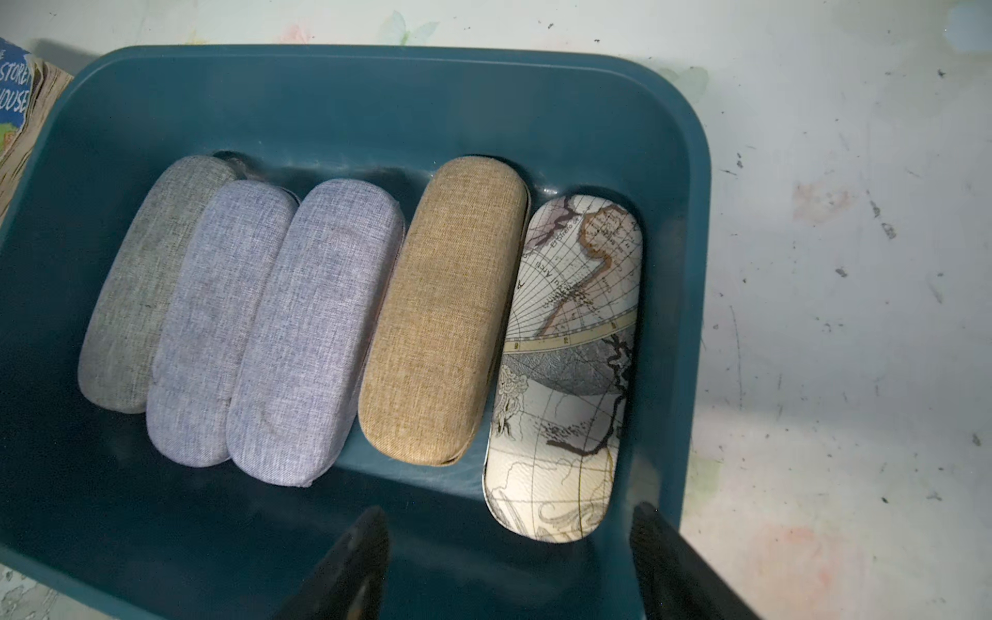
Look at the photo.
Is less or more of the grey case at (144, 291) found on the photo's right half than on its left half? less
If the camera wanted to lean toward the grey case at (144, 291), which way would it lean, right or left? left
